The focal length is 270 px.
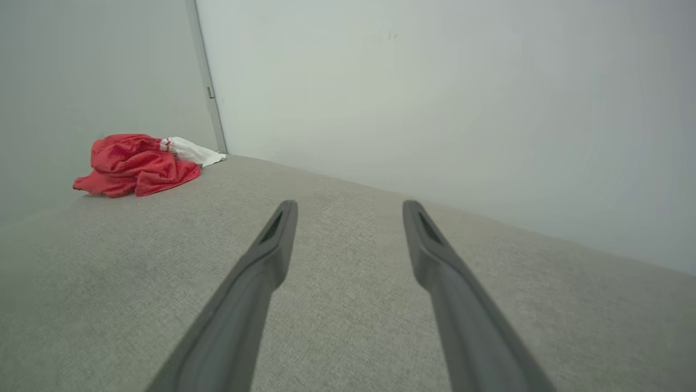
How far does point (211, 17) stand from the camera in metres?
0.792

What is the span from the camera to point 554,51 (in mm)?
413

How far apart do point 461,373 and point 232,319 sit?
2.17 inches

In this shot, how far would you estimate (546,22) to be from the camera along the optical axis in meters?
0.406

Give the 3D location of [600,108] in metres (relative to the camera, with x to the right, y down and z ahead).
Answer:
(0.407, -0.137, 0.406)

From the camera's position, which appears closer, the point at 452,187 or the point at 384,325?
the point at 384,325

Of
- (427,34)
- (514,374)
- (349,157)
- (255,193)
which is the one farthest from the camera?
(349,157)

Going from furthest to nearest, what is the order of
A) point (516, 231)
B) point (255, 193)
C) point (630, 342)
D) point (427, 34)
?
point (427, 34)
point (255, 193)
point (516, 231)
point (630, 342)

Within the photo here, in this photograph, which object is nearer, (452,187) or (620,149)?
(620,149)

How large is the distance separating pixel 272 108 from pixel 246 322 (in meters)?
0.813

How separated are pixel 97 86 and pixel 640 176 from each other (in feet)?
3.826

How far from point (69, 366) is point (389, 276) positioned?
277mm

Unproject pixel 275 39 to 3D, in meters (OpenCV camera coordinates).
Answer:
(-0.189, -0.409, 0.697)

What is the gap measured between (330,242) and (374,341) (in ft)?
0.424

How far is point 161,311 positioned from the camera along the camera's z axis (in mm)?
230

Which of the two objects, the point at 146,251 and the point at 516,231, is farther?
the point at 516,231

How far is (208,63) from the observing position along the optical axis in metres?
0.873

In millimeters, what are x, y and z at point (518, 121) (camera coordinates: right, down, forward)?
(313, -132, 475)

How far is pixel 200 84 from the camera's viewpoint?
868 millimetres

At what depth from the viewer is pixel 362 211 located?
38.1 centimetres

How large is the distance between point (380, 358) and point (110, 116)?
88.6cm

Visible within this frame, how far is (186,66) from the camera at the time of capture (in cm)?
81.9

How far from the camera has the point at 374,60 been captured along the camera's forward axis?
0.579 metres
